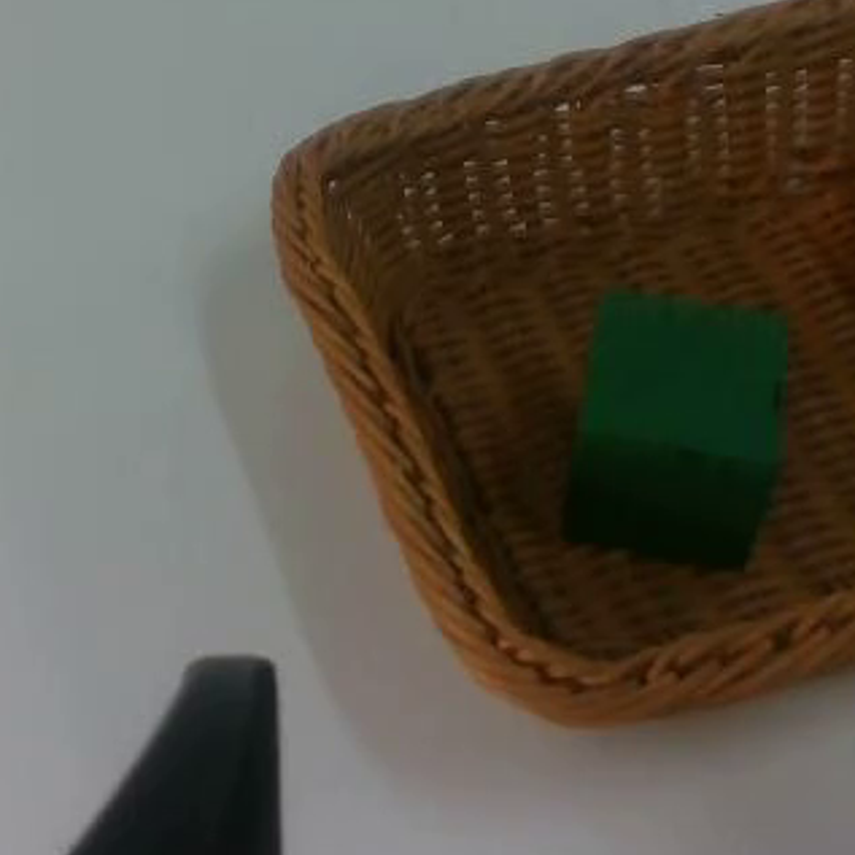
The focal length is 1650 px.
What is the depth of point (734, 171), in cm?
50.9
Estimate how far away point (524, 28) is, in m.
0.589
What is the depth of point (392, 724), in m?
0.418
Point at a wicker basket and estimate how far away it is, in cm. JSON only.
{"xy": [729, 160], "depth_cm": 50.7}
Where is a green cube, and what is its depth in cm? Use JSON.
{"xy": [675, 470], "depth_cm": 40.3}
